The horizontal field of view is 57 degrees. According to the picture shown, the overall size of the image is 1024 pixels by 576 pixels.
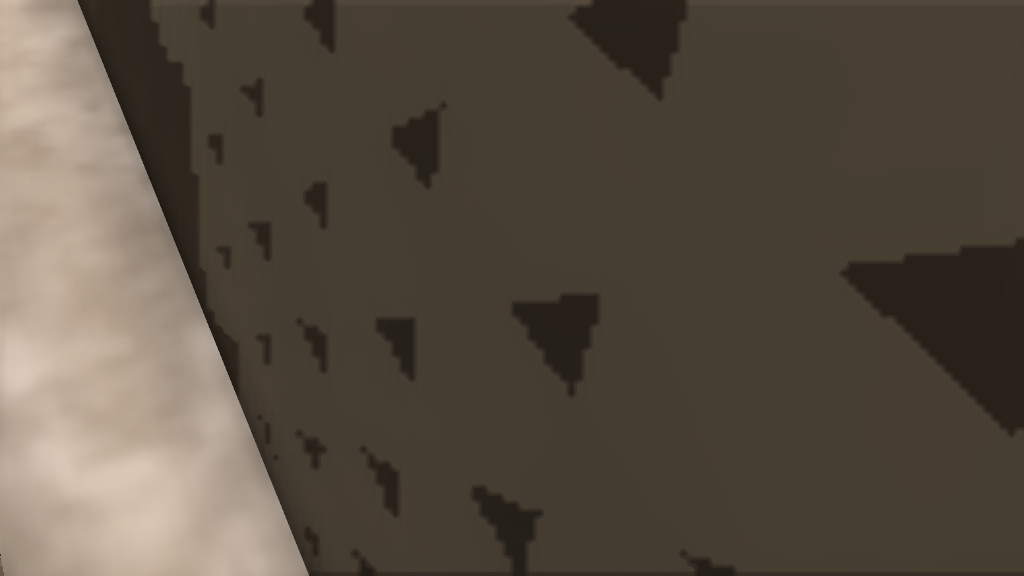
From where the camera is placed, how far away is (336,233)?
18.6cm

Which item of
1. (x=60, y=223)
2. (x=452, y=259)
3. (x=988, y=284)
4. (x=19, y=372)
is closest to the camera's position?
(x=988, y=284)

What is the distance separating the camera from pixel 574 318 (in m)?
0.110

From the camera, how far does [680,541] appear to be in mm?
100

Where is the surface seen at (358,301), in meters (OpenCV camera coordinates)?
(-0.030, 0.003, 0.183)

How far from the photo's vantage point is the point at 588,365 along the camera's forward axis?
0.359 ft

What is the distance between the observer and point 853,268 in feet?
0.233

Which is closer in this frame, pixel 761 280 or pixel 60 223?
pixel 761 280

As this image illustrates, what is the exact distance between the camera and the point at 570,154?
0.103m

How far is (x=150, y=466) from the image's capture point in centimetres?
31.0

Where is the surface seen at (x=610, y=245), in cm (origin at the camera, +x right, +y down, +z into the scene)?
(1.0, -0.4, 10.0)

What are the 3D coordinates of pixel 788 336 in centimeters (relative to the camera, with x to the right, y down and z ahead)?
(2.3, 0.4, 7.9)

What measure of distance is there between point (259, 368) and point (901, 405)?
24.3 cm

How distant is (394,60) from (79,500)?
0.220m

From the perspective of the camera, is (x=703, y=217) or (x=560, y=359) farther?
(x=560, y=359)

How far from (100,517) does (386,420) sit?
0.517ft

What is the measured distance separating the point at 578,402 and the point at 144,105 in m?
0.323

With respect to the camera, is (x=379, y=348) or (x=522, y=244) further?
(x=379, y=348)

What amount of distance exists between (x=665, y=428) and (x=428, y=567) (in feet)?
0.317

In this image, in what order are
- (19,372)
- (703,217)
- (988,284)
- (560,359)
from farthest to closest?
(19,372) → (560,359) → (703,217) → (988,284)

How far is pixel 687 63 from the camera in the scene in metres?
0.083

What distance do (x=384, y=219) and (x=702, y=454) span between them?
0.083 meters

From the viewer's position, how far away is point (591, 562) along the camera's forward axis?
0.393 feet
